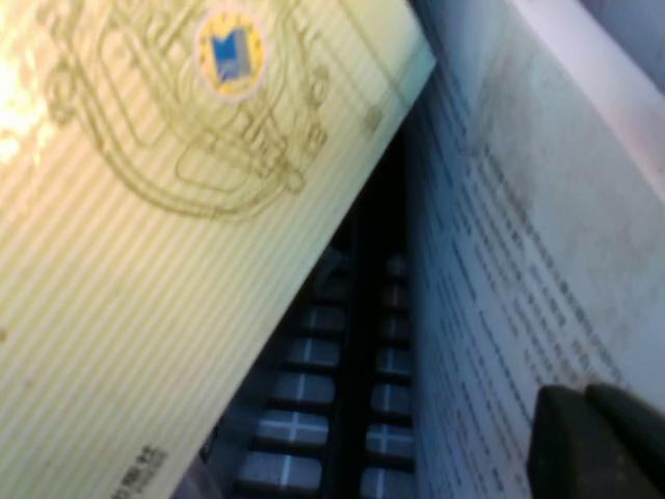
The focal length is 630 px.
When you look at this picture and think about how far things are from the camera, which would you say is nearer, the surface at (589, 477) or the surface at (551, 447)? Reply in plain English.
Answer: The surface at (589, 477) is closer.
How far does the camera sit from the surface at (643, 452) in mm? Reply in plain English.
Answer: Looks like 91 mm.
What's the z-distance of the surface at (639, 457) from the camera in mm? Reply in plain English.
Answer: I'd say 91 mm.
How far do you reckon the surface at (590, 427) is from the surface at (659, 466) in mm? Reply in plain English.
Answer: Approximately 11 mm.
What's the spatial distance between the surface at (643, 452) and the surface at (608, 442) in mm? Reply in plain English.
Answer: Estimated: 5 mm.
